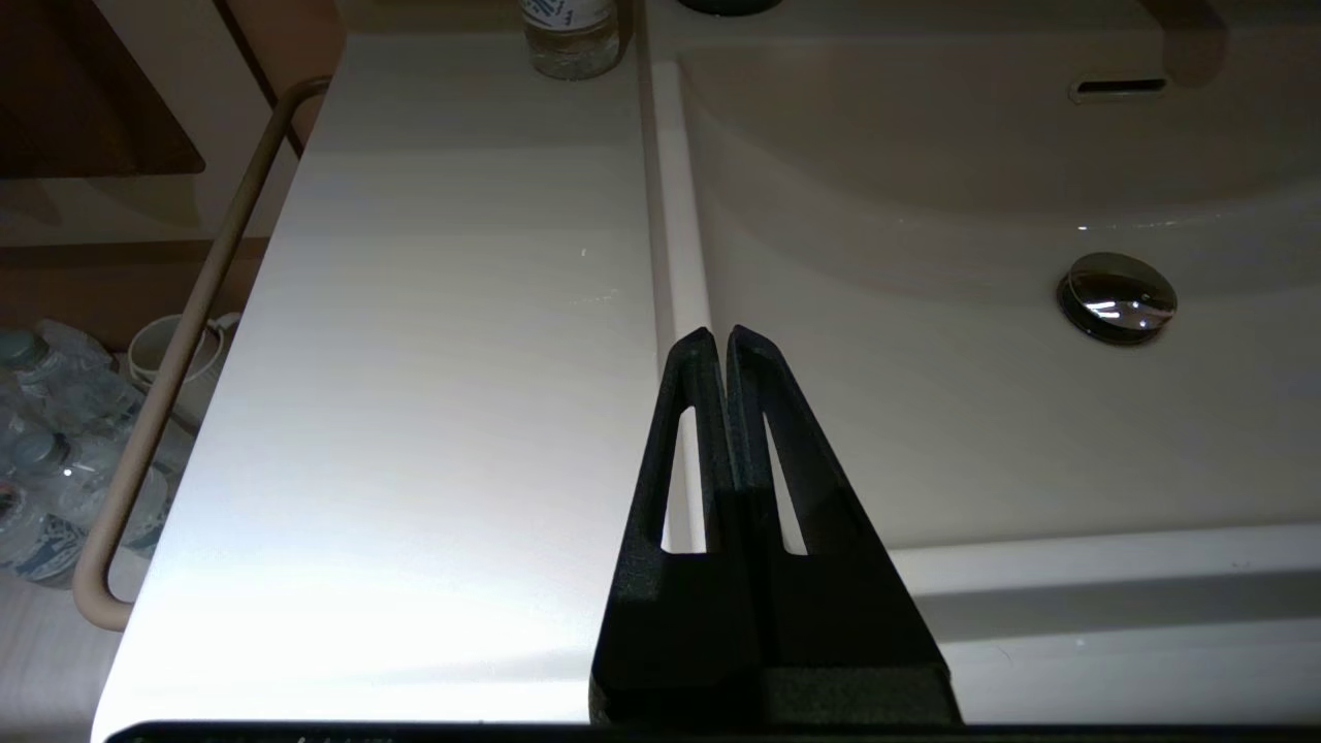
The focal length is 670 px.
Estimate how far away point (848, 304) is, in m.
0.430
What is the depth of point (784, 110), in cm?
43.7
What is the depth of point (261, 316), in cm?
33.9
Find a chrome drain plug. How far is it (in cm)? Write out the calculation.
Location: (1117, 297)
Edges: (1073, 266), (1159, 331)
Apparent size = sqrt((1159 - 1073)^2 + (331 - 266)^2) = 108 px
True size ≈ 6.7 cm
Distance from the camera = focal length * true size / apparent size = 670 * 6.7 / 108 = 41.6 cm
